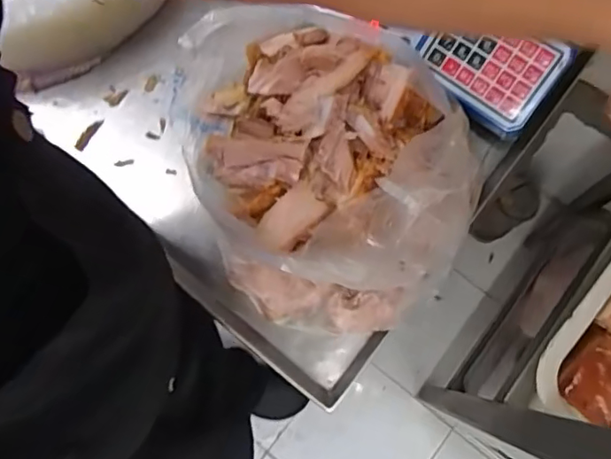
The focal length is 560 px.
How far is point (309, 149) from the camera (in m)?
0.420
